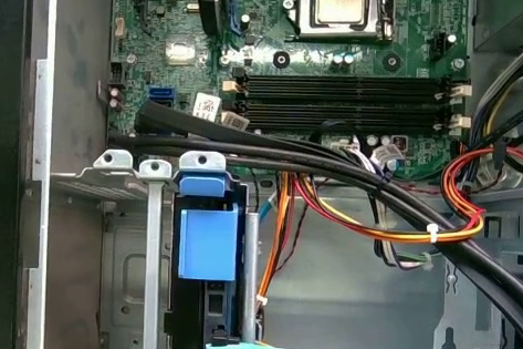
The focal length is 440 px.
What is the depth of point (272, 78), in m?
0.301
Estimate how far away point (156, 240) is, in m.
0.172
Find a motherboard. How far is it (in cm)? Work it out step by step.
Position in the image: (299, 48)
Opposite edges: (112, 66), (468, 70)
Size in pixels = √((468 - 112)² + (70 - 66)²) = 356 px
Actual size ≈ 24.7 cm
Distance = focal length × actual size / size in pixels = 440 × 24.7 / 356 = 30.5 cm
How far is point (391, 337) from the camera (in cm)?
31.6
